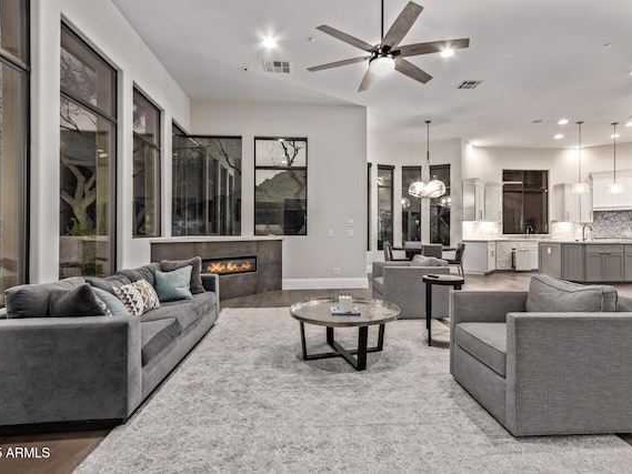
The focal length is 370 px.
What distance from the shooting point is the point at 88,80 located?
378 centimetres

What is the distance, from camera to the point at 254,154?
716 cm

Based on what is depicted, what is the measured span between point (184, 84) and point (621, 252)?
31.5 feet

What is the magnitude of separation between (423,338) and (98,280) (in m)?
3.07

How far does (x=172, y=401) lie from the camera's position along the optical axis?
2435mm

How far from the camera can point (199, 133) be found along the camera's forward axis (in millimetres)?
7108

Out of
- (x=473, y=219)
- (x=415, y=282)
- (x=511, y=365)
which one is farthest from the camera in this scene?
(x=473, y=219)

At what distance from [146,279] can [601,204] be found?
10619 millimetres

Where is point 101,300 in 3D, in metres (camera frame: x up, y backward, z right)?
(-0.43, -2.56, -1.46)

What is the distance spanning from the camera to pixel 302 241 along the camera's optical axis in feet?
23.7

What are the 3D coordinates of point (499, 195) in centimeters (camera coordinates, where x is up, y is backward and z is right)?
(113, -993, 502)

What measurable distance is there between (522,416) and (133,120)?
511cm

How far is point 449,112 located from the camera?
7504 mm

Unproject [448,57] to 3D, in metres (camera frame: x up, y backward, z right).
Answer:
(2.51, -5.07, 1.84)

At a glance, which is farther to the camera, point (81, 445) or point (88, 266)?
point (88, 266)

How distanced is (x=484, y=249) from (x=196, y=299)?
773 cm

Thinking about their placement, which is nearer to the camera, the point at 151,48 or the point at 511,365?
the point at 511,365

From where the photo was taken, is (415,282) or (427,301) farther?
(415,282)

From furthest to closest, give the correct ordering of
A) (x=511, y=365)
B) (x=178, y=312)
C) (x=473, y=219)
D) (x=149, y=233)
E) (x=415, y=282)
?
1. (x=473, y=219)
2. (x=149, y=233)
3. (x=415, y=282)
4. (x=178, y=312)
5. (x=511, y=365)

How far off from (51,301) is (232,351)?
1569 mm

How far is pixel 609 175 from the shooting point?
9.13m

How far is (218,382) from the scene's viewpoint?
273cm

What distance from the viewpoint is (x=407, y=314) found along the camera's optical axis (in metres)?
4.55
